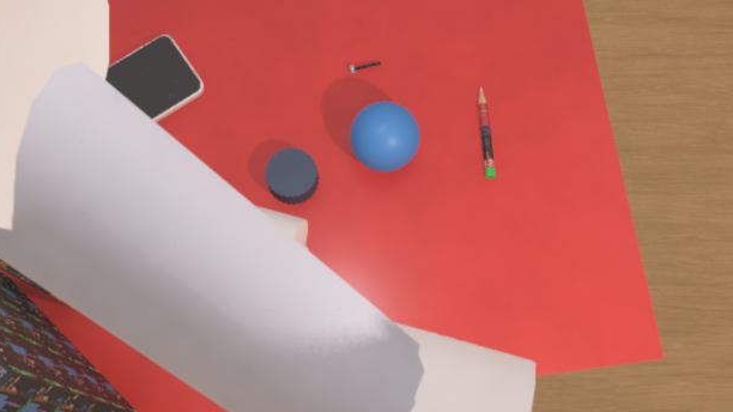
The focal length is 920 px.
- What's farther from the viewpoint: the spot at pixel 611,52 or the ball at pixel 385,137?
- the spot at pixel 611,52
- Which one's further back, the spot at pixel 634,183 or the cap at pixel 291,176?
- the spot at pixel 634,183
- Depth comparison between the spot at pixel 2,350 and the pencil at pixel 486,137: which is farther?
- the pencil at pixel 486,137
